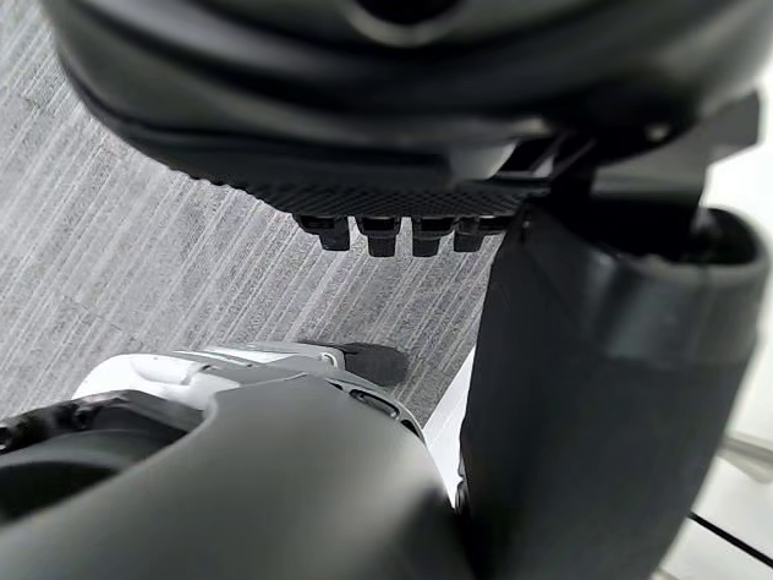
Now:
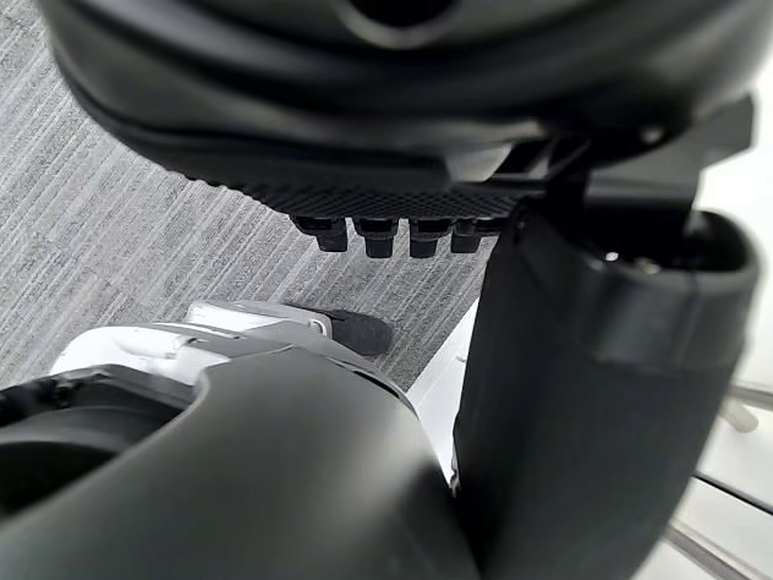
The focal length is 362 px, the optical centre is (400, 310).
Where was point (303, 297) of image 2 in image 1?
[317, 334]
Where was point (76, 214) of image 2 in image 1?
[100, 275]
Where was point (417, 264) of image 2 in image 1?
[426, 291]
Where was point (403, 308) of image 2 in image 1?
[416, 336]
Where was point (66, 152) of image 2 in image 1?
[87, 218]
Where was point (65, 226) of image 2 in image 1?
[90, 287]
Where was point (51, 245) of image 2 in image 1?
[79, 306]
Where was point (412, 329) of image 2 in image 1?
[427, 356]
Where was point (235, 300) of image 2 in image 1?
[251, 342]
